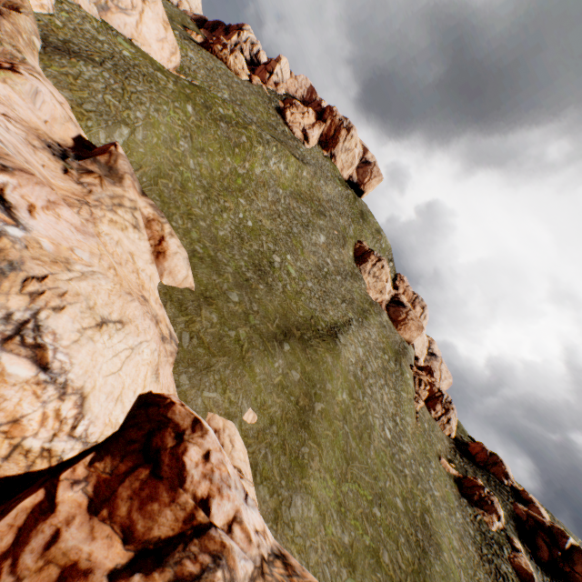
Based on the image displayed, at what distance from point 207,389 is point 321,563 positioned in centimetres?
1151

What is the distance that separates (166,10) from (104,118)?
7154 cm

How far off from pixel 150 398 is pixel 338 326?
95.1ft

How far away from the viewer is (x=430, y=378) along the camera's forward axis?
56125mm

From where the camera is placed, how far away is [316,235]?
5184 centimetres

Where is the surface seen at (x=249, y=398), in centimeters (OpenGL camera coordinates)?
(-281, -731, -1973)

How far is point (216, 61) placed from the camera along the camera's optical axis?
61375mm

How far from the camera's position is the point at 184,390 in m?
16.2

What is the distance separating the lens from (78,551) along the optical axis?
7027 millimetres

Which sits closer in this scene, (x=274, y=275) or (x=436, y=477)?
(x=274, y=275)

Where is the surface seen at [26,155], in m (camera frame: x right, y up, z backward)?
(-12.11, 6.19, -13.34)

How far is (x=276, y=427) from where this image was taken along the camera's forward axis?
20172 millimetres

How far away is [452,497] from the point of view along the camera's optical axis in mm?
36812

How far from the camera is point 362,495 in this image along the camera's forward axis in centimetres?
2330

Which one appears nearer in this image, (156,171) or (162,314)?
(162,314)

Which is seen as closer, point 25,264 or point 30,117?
point 25,264

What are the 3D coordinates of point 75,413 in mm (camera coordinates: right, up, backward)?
(-6582, -3743, -8906)

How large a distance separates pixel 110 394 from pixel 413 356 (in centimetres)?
5946

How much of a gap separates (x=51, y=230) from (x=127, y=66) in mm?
28350

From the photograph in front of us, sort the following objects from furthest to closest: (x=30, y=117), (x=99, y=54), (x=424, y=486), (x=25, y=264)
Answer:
(x=424, y=486)
(x=99, y=54)
(x=30, y=117)
(x=25, y=264)

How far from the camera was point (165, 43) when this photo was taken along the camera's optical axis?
120 ft

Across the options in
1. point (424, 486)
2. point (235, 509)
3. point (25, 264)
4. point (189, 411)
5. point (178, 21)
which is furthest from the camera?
point (178, 21)

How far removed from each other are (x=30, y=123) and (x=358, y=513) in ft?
109
